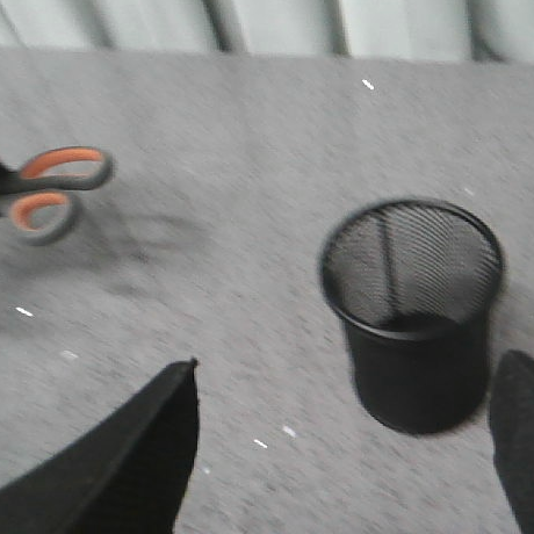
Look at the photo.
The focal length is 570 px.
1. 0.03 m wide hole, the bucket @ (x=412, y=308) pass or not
nope
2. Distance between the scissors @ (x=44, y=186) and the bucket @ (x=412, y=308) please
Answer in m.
0.249
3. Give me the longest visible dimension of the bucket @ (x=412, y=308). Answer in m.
0.125
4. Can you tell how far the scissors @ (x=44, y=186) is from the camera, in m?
0.371
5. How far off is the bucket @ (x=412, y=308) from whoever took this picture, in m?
0.349
